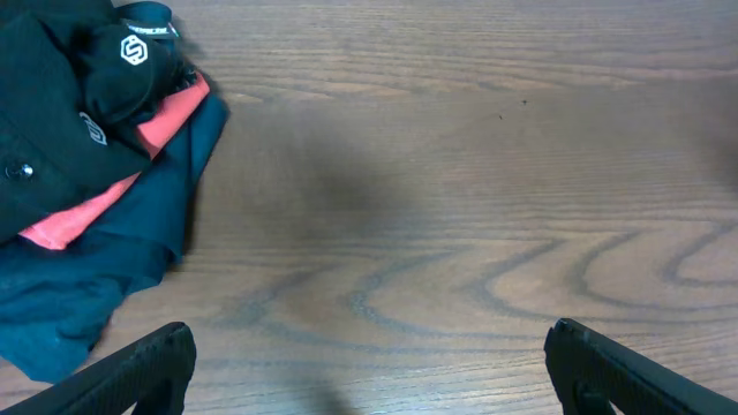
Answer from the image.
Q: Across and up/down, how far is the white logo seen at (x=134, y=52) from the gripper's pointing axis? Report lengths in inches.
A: left by 6.7 inches; up by 2.2 inches
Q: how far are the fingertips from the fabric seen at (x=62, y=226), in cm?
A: ~26.2 centimeters
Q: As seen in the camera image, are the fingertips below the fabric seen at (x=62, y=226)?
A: yes
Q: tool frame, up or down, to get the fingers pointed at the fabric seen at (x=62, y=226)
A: down
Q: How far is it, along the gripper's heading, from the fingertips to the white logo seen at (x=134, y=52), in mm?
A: ~218 millimeters
